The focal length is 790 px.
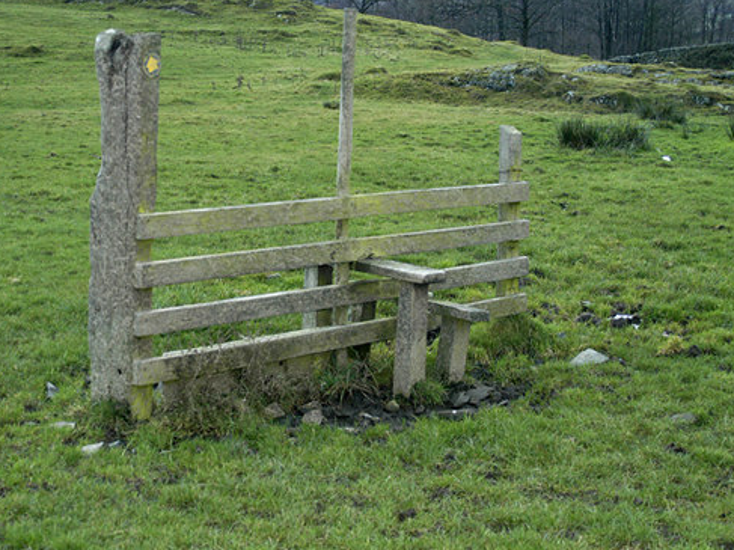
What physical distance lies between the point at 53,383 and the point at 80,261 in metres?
4.12

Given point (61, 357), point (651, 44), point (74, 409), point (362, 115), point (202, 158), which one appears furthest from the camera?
point (651, 44)

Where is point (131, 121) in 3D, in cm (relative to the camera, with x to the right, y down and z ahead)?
(-167, -109, 561)

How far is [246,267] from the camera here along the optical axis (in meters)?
6.14

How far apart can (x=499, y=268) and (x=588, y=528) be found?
142 inches

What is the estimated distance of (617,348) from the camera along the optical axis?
7885mm

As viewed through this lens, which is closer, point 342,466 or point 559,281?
point 342,466

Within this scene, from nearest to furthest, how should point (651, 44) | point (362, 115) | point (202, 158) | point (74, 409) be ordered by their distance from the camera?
point (74, 409) < point (202, 158) < point (362, 115) < point (651, 44)

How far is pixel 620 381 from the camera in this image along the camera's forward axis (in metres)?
7.09

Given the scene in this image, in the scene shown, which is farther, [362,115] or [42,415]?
[362,115]

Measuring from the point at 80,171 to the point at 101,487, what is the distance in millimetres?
12796

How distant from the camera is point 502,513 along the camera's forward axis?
479 centimetres

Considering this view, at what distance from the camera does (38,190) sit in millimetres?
14698

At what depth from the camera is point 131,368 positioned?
573 centimetres

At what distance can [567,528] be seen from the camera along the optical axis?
468 centimetres

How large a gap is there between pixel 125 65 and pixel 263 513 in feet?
10.5

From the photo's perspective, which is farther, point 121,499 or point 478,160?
point 478,160

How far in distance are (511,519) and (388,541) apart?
813mm

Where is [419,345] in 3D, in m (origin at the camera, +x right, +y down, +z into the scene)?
(0.44, 0.59, 6.66)

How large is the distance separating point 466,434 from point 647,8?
7337 centimetres

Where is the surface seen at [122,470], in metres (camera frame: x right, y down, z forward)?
(-1.58, 1.27, 5.14)

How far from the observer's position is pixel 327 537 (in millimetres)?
4455

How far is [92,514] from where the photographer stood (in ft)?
15.0
